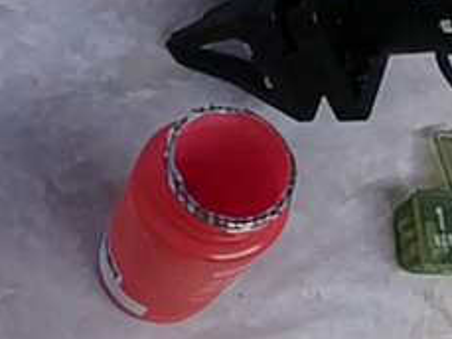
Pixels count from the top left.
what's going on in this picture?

a black gripper hovers near an open red container on a mottled grey surface, with part of a green plastic case at the right edge.

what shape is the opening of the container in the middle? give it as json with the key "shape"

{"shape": "round"}

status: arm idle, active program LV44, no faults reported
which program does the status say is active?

LV44

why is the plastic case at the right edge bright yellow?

it's actually green, not yellow.

How much is the width of the open red bottle at pixel 200,217, in cm?

Around 4.9 cm, I'd say.

